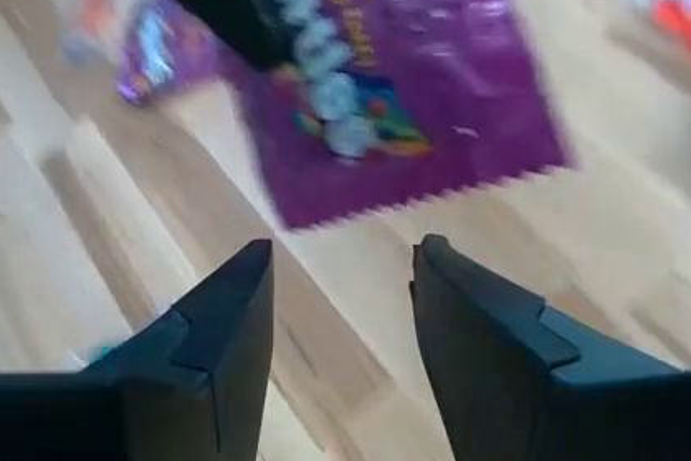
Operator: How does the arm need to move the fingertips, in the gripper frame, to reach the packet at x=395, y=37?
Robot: 0.9 cm right; 4.3 cm up; 1.1 cm forward
